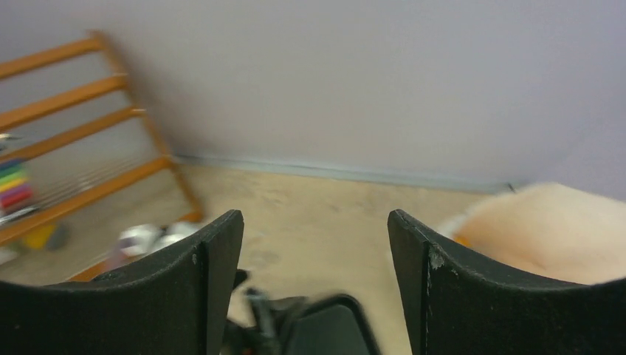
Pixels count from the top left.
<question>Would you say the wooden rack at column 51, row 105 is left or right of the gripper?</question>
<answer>Left</answer>
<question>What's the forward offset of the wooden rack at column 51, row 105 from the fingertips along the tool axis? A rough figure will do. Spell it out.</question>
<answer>Two hundred twenty-three millimetres</answer>
